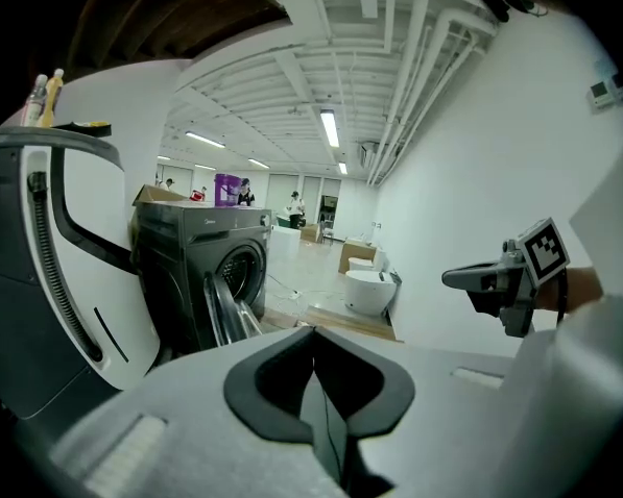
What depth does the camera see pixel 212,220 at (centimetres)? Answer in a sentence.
Pixel 212,220 sits 51.8 centimetres from the camera.
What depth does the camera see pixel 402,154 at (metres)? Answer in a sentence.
The depth of pixel 402,154 is 2.528 metres.
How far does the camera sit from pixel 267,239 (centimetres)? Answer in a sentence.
The estimated depth of pixel 267,239 from the camera is 96.2 centimetres.
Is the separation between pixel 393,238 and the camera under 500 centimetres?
Yes
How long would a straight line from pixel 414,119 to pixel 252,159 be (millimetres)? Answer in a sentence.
Going straight from pixel 414,119 to pixel 252,159 covers 4737 millimetres.
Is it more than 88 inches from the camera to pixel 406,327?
No
